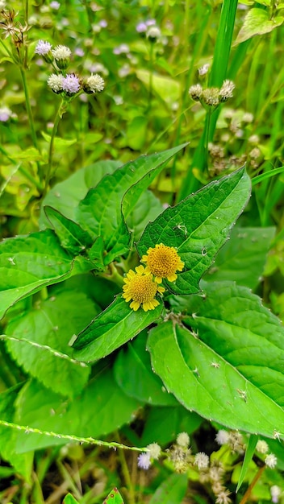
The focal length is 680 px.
The distance from the camera to the yellow disc floret near (x=141, y=289) is 8.2 inches.
Looking through the camera, the flower bud cluster near (x=64, y=77) is about 8.7 inches away.
The range from the camera to the yellow flower cluster near (x=152, y=277) is 8.4 inches.
The distance from the camera to pixel (x=131, y=84) minus the distance to pixel (x=106, y=227) comes out to 3.1 inches.
